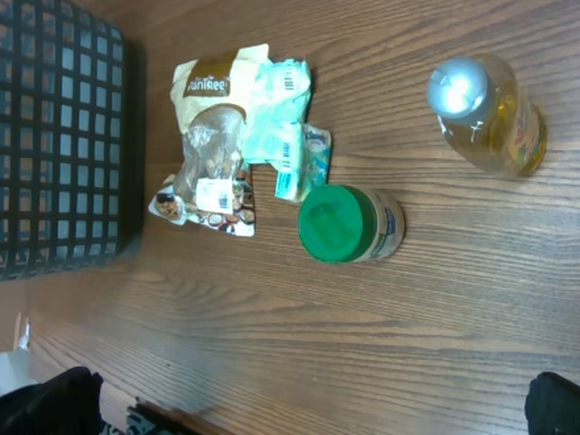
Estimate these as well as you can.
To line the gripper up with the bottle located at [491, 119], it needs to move 8.9 cm right.
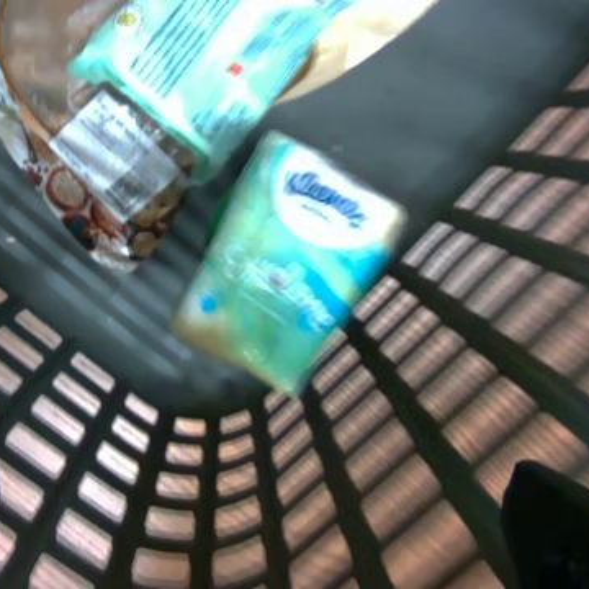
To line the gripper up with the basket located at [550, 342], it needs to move 9.2 cm right.
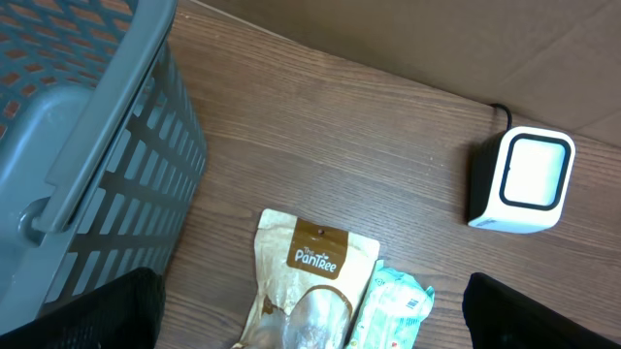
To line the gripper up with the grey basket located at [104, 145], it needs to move 9.8 cm left.
